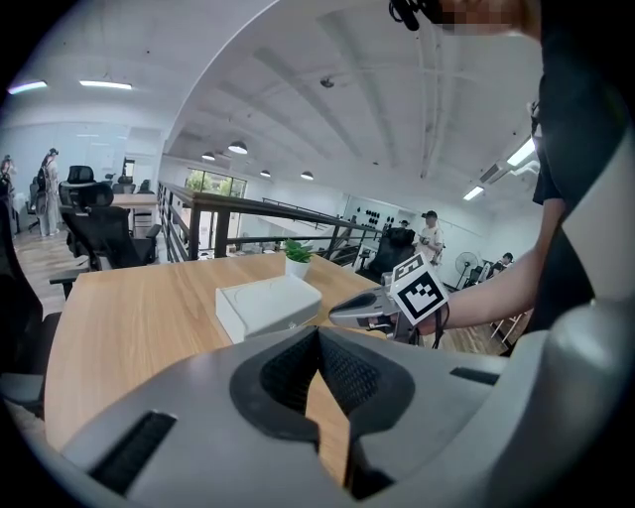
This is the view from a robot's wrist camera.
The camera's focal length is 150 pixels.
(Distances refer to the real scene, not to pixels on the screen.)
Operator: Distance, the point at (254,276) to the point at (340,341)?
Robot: 54.7 centimetres
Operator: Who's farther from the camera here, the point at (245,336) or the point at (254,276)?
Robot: the point at (254,276)
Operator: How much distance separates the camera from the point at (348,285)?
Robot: 74.0 centimetres
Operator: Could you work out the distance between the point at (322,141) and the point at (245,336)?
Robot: 570.0 centimetres
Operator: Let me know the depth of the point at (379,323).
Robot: 22.2 centimetres
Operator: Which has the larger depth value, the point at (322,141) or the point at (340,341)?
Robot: the point at (322,141)
